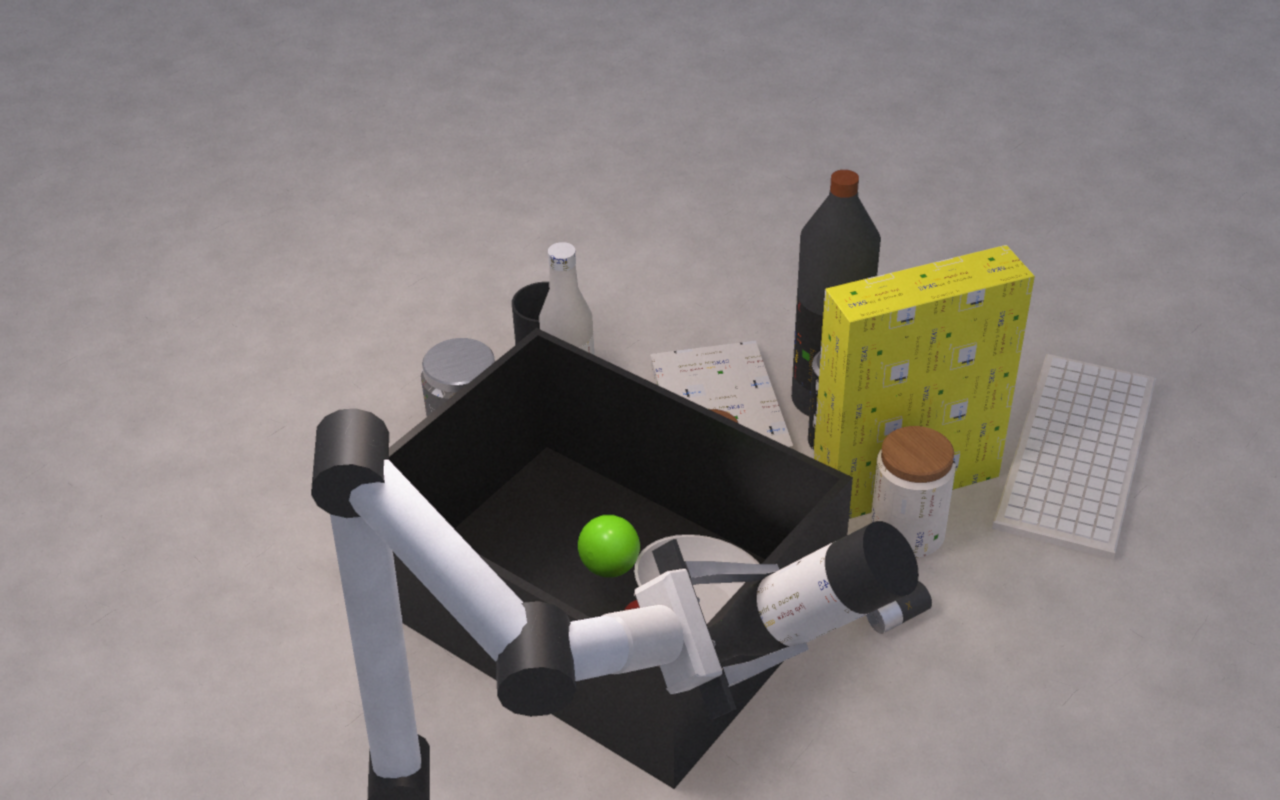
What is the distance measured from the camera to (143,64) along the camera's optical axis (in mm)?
2537

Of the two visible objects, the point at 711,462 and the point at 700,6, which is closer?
the point at 711,462

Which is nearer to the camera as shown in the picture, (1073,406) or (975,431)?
(975,431)

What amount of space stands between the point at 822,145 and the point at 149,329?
3.180ft

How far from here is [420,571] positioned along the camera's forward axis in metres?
1.097

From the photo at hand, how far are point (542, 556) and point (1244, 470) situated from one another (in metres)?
0.793

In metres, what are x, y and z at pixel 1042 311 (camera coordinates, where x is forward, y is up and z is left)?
(2.030, 0.111, -0.507)

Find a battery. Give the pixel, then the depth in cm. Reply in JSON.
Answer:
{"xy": [901, 610], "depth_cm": 163.1}

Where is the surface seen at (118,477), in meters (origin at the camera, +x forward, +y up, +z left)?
(1.839, -0.088, 0.595)

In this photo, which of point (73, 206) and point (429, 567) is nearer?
point (429, 567)

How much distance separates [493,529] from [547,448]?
0.138 m

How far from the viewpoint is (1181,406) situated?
189.2 cm

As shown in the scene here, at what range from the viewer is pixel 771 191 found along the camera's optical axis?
2240 mm

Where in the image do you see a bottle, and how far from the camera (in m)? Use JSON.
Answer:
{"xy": [819, 593], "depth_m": 1.215}

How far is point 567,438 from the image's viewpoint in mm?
1822

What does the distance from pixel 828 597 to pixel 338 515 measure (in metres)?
0.369

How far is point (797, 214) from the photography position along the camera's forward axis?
2.197 metres

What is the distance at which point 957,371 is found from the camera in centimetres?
167.3

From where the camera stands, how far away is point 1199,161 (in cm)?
227.4
